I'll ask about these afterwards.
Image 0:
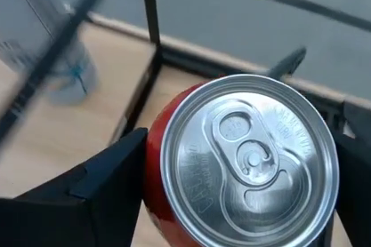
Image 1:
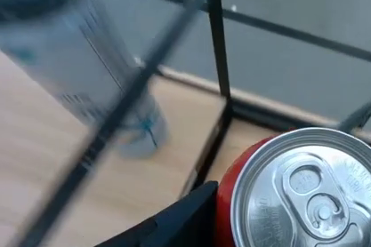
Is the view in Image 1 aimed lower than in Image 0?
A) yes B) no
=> B
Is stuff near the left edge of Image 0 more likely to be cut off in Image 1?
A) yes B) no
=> B
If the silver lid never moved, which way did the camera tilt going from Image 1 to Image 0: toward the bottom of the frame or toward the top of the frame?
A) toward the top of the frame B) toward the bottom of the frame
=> B
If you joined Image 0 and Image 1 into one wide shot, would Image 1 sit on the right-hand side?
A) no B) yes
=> A
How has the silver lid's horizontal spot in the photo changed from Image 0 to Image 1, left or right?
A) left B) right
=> B
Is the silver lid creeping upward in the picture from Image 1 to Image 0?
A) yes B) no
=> A
